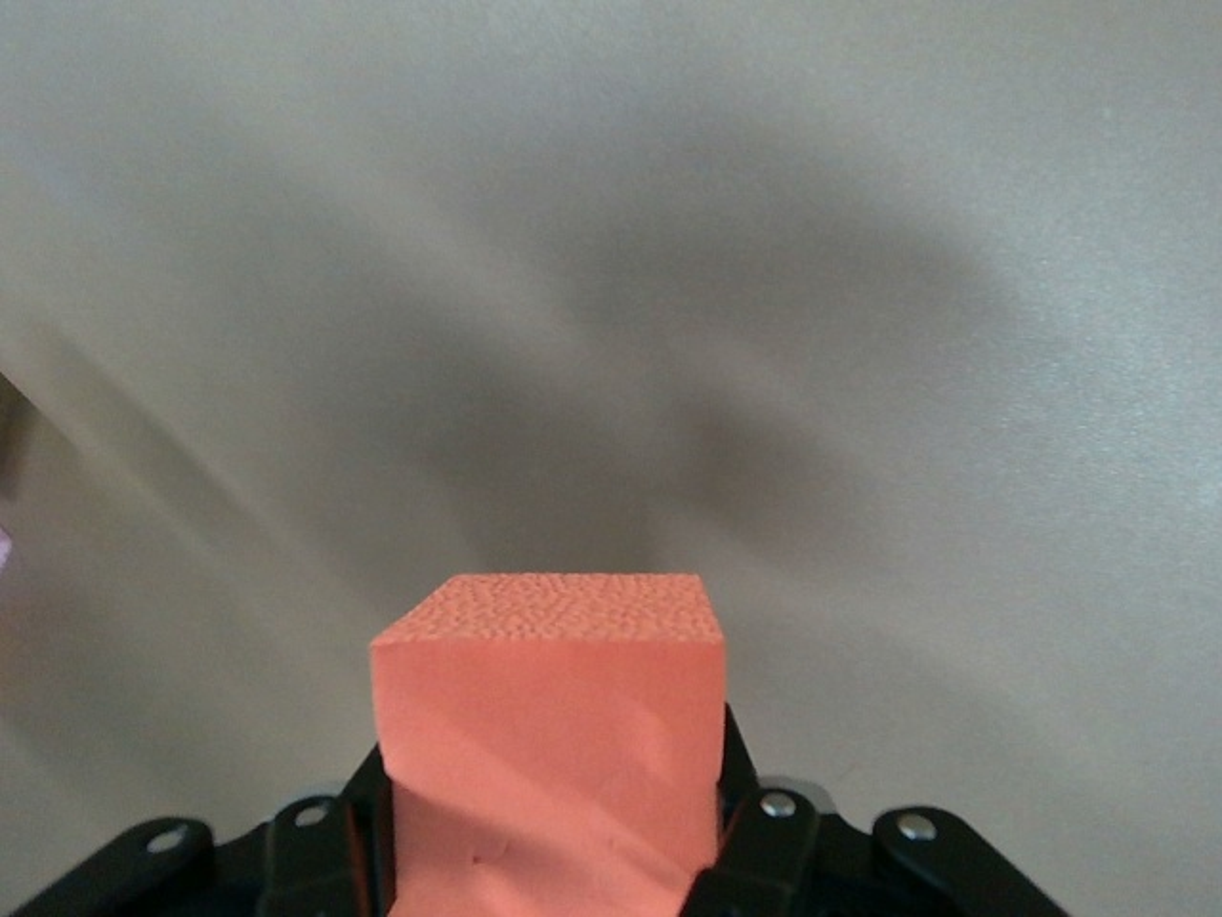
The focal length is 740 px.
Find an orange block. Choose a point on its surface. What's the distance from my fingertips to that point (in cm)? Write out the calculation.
Where the fingertips would meet: pixel (566, 730), depth ≈ 16.4 cm
Orange block: pixel (548, 707), depth ≈ 11.9 cm
Ahead = object depth - fingertip depth = 11.9 - 16.4 = -4.5 cm
Right of the fingertips ≈ 0.0 cm
Down from the fingertips ≈ -2.0 cm
Straight-line distance = √(ahead² + right² + down²) = √((-4.5)² + 0.0² + (-2.0)²) = 4.9 cm
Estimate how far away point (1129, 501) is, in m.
0.197
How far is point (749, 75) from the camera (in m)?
0.209
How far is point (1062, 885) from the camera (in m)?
0.225
